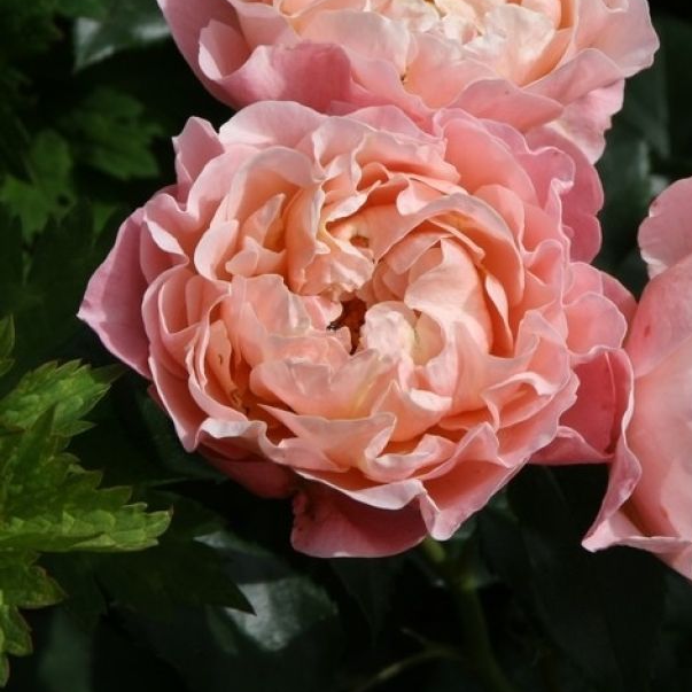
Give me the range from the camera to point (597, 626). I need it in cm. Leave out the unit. 40.2
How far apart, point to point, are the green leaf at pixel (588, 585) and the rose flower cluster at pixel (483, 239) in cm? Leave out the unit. 6.7
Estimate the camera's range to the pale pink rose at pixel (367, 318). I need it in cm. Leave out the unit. 36.8
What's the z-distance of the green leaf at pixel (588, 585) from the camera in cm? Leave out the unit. 40.3
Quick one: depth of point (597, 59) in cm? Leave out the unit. 38.1
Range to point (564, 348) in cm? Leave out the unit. 36.4
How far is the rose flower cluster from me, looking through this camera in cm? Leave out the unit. 37.2
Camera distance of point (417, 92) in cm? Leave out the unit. 38.2
